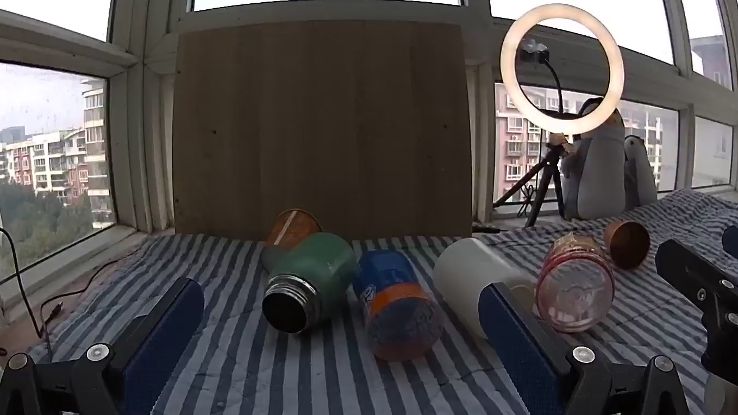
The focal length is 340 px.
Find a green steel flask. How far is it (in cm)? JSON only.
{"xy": [308, 283], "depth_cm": 29.3}
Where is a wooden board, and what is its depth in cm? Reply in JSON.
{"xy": [344, 121], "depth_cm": 56.0}
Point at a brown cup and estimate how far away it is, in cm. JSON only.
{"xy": [625, 239], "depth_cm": 34.8}
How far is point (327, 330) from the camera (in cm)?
29.7
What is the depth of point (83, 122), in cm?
49.7
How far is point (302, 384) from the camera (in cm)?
22.1
